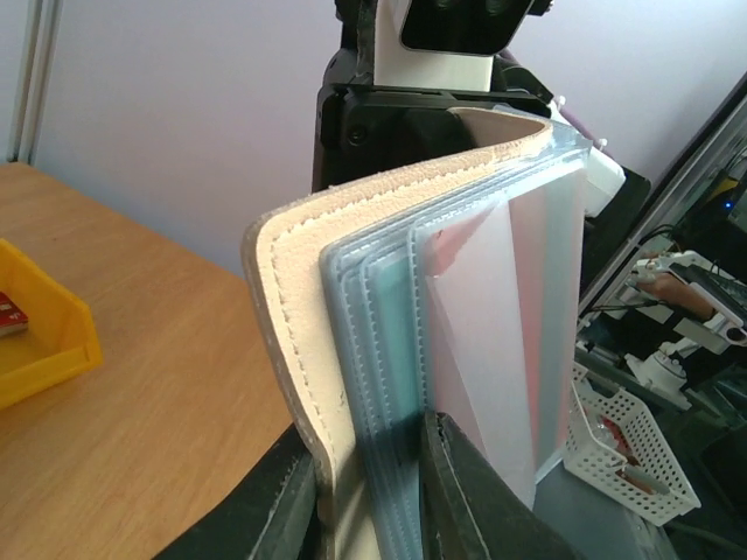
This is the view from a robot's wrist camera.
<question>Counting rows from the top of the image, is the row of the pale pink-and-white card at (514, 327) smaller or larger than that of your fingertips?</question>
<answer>smaller</answer>
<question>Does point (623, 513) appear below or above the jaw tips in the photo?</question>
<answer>below</answer>
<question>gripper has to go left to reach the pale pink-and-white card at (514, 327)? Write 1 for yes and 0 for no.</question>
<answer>0</answer>
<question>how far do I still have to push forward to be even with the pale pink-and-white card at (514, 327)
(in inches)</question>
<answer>1.2</answer>
